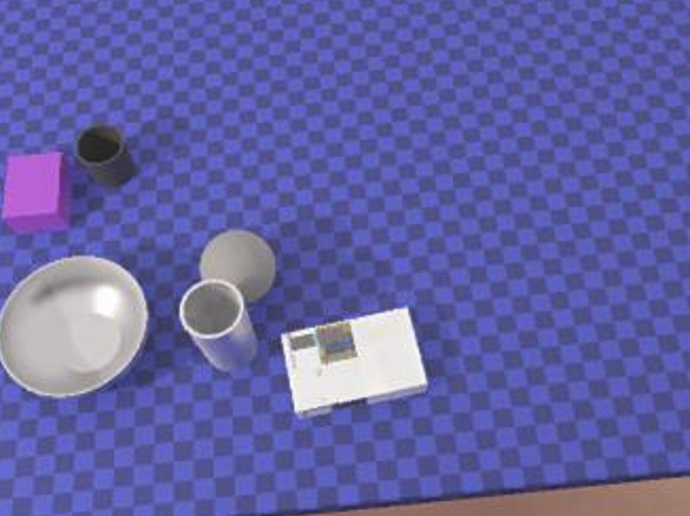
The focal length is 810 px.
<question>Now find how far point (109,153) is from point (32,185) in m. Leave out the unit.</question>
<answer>0.08</answer>
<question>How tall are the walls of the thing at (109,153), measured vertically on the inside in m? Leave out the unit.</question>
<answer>0.04</answer>
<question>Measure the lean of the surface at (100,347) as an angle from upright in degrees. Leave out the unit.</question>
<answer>90</answer>
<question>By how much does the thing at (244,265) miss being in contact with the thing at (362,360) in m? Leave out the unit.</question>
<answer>0.04</answer>
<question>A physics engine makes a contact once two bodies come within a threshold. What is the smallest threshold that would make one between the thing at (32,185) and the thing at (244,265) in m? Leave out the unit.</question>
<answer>0.15</answer>
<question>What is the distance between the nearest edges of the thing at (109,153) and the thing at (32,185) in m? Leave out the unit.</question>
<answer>0.02</answer>
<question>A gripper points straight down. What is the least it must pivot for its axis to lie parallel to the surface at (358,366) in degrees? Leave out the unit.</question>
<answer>90</answer>
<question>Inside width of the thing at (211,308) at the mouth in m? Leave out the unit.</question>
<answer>0.05</answer>
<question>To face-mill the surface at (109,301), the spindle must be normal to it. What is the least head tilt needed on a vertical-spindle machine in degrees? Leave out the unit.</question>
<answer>30</answer>
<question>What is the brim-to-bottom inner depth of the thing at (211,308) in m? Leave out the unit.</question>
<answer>0.09</answer>
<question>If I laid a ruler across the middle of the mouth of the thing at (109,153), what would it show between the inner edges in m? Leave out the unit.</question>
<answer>0.04</answer>
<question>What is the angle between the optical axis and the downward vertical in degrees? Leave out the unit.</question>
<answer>28</answer>
